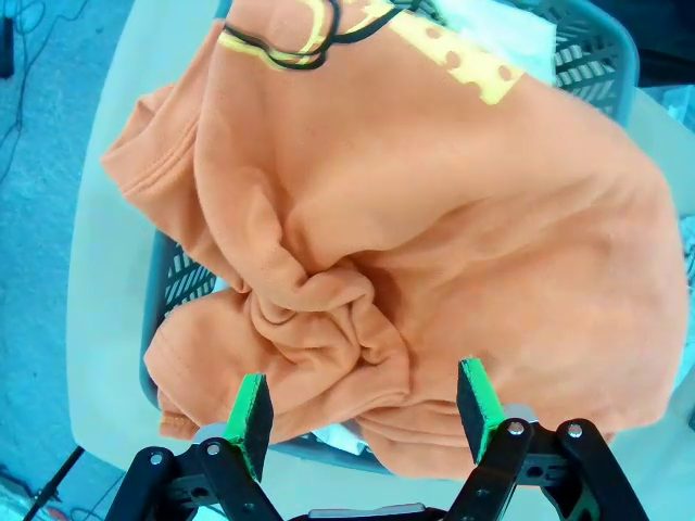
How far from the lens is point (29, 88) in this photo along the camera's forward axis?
1.047 m

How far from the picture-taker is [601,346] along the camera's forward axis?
0.454ft

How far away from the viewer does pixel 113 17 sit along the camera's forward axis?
3.288 ft

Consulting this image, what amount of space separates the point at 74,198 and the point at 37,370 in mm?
855

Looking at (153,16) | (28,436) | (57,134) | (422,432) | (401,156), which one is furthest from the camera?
(28,436)

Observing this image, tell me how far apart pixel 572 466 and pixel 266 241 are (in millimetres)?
137

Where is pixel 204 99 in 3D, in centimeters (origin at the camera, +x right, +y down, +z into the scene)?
(-5.6, -6.4, 14.0)

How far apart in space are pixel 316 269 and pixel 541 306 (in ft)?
0.321

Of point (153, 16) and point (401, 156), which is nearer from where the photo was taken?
point (401, 156)

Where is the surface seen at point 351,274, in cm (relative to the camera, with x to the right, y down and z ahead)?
(0.3, 0.6, 18.0)

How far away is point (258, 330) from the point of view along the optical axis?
19.8cm

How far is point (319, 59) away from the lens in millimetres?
128

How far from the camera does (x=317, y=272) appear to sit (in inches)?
6.96

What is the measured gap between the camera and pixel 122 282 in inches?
12.89

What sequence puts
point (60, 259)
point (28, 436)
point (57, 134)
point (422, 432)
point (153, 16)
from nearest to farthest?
point (422, 432)
point (153, 16)
point (57, 134)
point (60, 259)
point (28, 436)

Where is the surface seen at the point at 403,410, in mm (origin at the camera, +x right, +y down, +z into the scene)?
(28, 73, 183)

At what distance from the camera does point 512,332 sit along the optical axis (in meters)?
0.149

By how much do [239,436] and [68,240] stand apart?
1475mm

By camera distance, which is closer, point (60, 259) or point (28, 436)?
point (60, 259)

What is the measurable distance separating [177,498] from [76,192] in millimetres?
1432

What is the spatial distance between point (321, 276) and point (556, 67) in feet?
0.719

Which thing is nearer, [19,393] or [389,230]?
[389,230]

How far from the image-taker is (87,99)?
1075 millimetres
